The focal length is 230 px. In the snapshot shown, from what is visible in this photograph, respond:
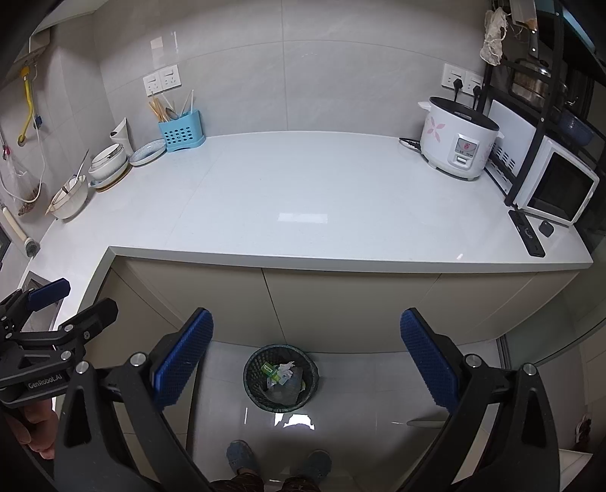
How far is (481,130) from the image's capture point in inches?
16.66

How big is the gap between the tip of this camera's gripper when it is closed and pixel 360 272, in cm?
33.3

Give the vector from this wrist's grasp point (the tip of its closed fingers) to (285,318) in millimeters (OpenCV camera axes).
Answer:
(-70, 178, 542)

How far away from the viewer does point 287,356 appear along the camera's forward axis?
35.88 inches

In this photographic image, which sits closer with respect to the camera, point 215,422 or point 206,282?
point 206,282

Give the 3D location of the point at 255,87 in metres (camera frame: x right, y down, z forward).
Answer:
(-0.176, -0.526, 0.626)

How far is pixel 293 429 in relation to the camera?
0.818 metres

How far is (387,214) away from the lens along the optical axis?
471 mm

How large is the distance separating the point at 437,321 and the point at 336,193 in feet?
1.729

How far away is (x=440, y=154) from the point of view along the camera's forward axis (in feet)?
1.801

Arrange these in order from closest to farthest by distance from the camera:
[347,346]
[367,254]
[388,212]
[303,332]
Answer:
[367,254], [388,212], [303,332], [347,346]

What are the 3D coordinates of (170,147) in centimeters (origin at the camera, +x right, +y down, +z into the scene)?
(-52.1, -37.7, 71.1)

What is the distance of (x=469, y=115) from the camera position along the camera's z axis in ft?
1.808

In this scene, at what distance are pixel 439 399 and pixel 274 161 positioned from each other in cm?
64.0

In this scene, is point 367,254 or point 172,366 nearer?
point 172,366

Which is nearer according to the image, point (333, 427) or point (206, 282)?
point (206, 282)

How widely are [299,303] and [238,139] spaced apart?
58.5 centimetres

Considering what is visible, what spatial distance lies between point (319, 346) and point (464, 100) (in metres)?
1.103

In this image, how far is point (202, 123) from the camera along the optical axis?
72.3cm

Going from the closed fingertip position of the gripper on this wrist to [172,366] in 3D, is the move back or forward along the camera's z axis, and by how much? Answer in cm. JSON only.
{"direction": "back", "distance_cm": 6.4}

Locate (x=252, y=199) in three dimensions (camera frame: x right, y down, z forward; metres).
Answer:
(-0.127, -0.107, 0.508)

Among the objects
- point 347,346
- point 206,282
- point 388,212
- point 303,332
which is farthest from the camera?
point 347,346

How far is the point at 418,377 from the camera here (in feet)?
3.064

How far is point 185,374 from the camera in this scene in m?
0.073

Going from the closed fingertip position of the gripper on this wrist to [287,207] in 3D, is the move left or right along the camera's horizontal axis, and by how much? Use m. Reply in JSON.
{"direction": "left", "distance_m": 0.045}

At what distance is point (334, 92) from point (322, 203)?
1.410 ft

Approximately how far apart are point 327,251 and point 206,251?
0.226 m
